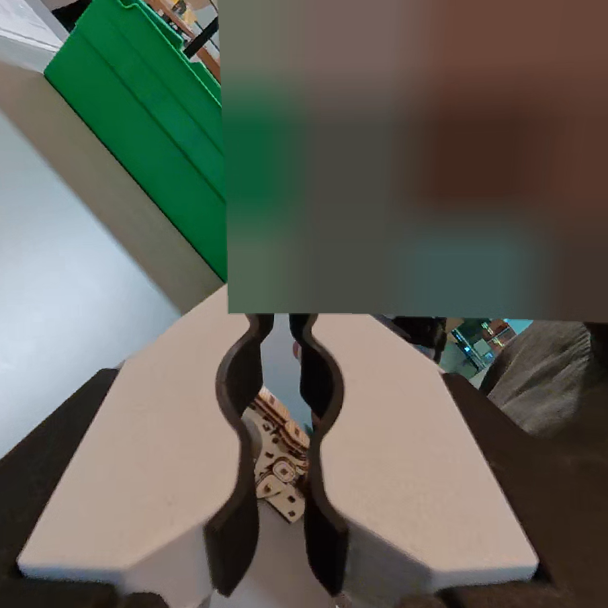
Operator: What's the camera depth reading for the green bin at 134,122 in centimetres? A rough figure will do. Just the number.
Robot: 47
Operator: How much deeper does point 60,396 sit in the image than point 375,488 in centimetres? A rough figure will do. Just the number.
Robot: 14
Operator: Give me the direct distance from point 576,397 to the green bin at 134,122. Measure in centimetres. A rough figure will do. Just the number.
Robot: 40
Operator: Between point 576,397 and point 116,459, which is at greater depth?
Robot: point 576,397
Operator: I need to know which of point 107,556 and point 555,383 is farther from the camera.
Robot: point 555,383
Operator: Work out how far point 375,488 is from point 116,459. Measure in centimetres. A rough figure will do. Just the number.
Robot: 4
Operator: 100 cm: is point 134,162 farther than that from the camera? (Y/N)
Robot: N.
